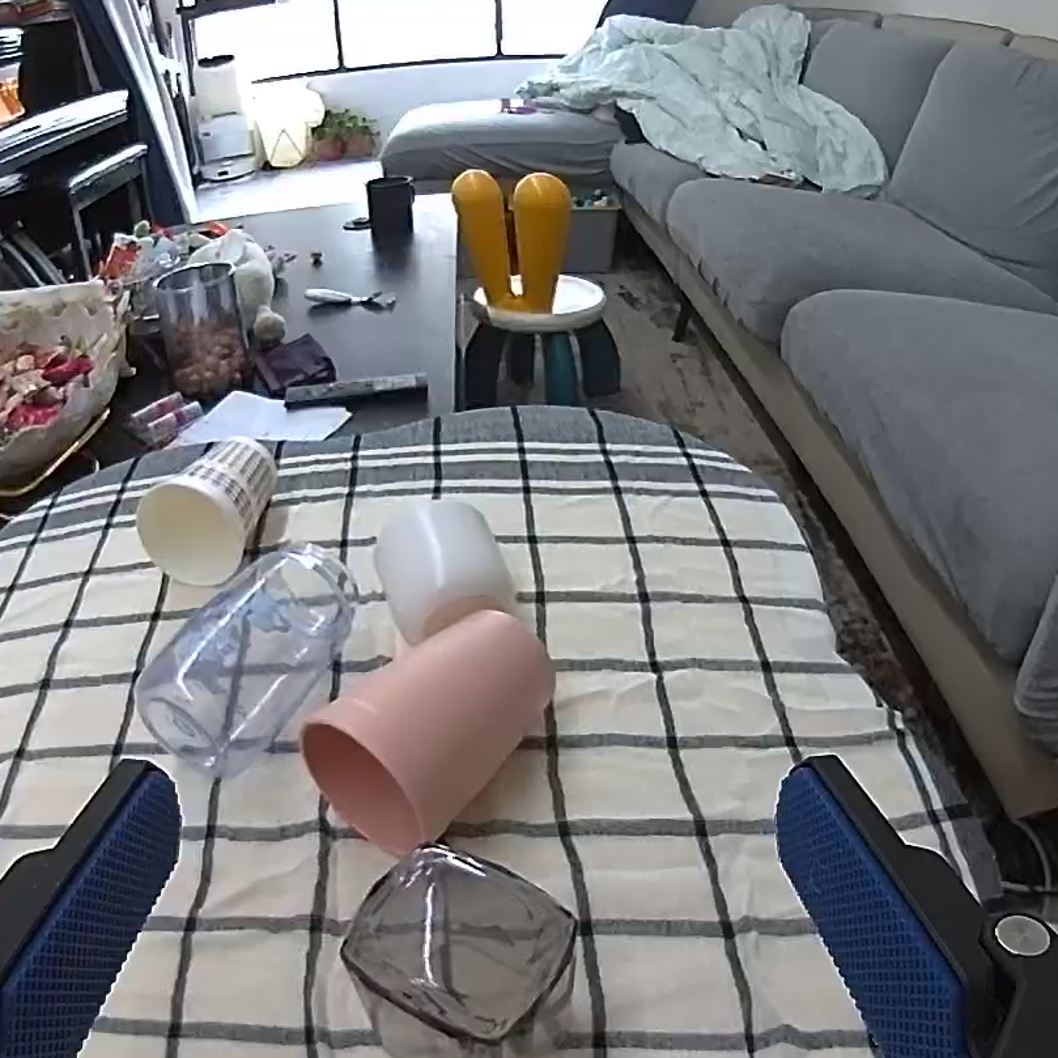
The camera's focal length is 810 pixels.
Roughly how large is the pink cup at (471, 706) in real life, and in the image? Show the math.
Real size ≈ 11.9 cm
Opposite edges: (333, 804), (546, 653)
Apparent size = √((546 − 333)² + (804 − 653)²) = 261 px
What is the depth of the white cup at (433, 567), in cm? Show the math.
Real size ≈ 6.6 cm
Opposite edges: (380, 584), (499, 548)
Apparent size = √((499 − 380)² + (584 − 548)²) = 124 px
Distance = focal length × real size ÷ apparent size = 810 × 6.6 ÷ 124 = 43.1 cm
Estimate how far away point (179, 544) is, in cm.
47.4
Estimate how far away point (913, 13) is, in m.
1.80
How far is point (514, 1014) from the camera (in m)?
0.20
